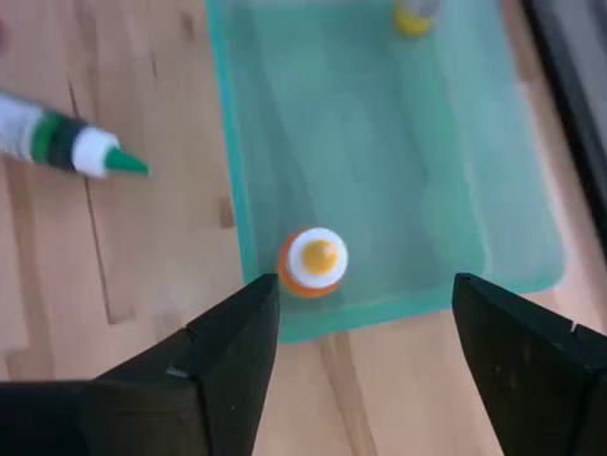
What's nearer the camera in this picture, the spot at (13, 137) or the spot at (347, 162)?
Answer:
the spot at (13, 137)
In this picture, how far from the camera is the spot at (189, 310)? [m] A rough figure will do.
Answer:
0.27 meters
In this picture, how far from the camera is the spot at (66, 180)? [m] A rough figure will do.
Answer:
0.28 meters
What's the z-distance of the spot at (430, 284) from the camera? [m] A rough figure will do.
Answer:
0.29 meters
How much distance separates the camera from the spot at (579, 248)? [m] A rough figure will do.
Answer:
0.30 meters
